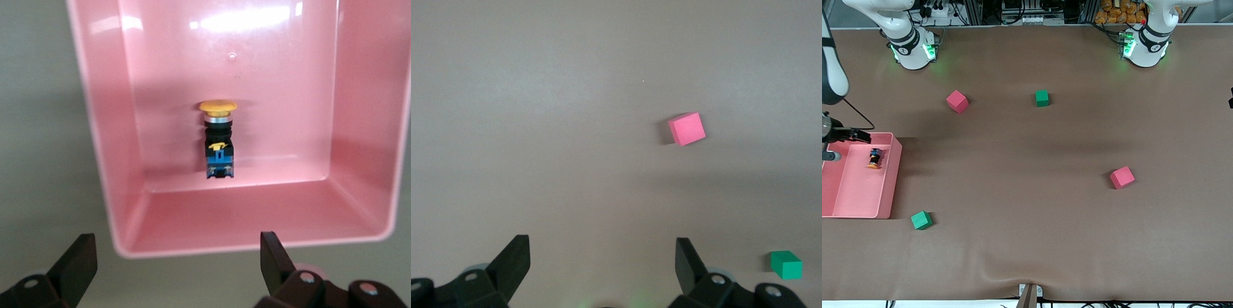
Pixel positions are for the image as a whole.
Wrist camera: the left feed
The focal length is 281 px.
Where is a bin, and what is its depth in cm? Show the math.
Position in the image: (102, 142)
Endpoints: (88, 109), (409, 109)
Size in the image = 409 - 88 = 321 px
Physical size ≈ 24.1 cm
Distance from the camera = focal length × physical size / size in the image = 281 × 24.1 / 321 = 21.1 cm
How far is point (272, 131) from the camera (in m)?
0.317
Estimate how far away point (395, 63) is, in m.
0.212
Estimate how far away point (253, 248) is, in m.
0.245
